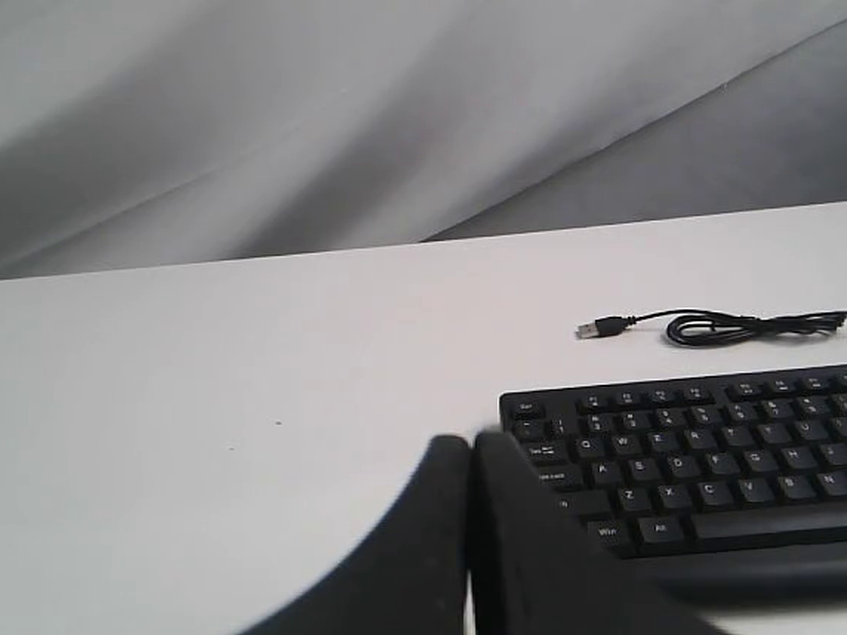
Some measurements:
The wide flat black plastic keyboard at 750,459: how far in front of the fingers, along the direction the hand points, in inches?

8.7 in

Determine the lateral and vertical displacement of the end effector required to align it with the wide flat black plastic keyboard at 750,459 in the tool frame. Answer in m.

0.141 m right and 0.122 m down

